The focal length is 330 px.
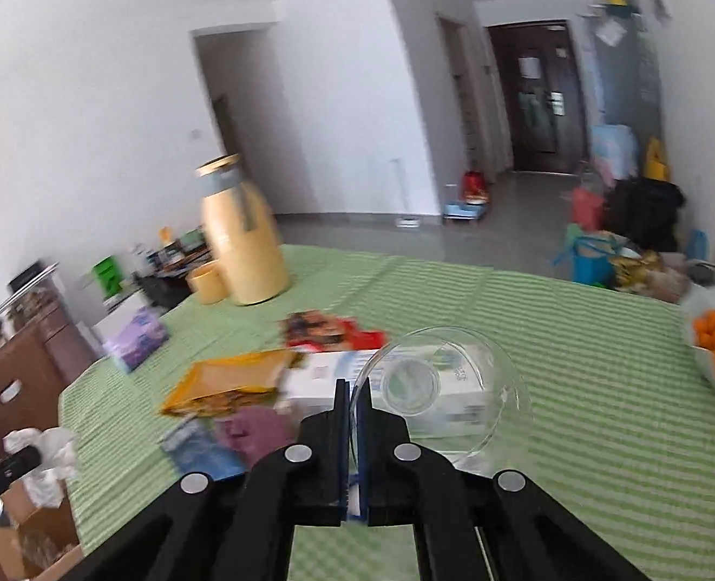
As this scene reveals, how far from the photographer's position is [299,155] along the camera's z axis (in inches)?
140.52

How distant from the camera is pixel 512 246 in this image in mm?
2252

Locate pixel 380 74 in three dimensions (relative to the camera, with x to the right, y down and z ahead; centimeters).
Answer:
(20.1, -186.2, 243.6)

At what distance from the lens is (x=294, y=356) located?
1.369 feet

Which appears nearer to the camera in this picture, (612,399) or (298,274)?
(612,399)

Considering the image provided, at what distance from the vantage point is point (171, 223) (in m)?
2.420

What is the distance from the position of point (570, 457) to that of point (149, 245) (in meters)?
2.843

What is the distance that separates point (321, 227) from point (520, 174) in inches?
109.21

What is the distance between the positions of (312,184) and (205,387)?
359.0 centimetres

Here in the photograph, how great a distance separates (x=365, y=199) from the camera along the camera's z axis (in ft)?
10.921

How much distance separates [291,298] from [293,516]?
62.6cm

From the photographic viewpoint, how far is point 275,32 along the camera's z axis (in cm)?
276.3

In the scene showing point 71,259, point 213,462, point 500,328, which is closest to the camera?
point 213,462

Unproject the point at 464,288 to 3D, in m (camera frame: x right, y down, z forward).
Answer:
(0.184, -0.004, 0.555)

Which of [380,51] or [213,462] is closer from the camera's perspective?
[213,462]

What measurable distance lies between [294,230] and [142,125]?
83.49 inches

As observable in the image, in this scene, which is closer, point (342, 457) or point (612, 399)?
point (342, 457)

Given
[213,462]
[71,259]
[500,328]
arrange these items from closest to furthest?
[213,462] → [500,328] → [71,259]

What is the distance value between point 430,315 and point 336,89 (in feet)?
9.930

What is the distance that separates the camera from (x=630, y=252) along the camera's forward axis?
1.141 metres

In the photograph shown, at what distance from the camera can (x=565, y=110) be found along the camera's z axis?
323.2 cm

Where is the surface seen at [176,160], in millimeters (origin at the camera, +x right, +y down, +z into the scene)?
(-1507, -1108, 2350)

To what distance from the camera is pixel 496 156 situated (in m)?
3.837
